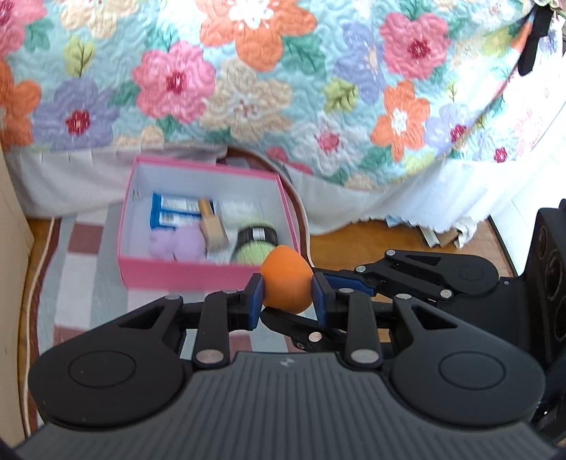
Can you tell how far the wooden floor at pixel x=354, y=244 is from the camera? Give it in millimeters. 687
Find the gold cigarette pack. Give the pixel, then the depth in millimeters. Can't see any gold cigarette pack
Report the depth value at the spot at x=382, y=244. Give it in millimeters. 743
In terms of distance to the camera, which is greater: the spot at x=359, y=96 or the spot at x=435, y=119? spot at x=435, y=119
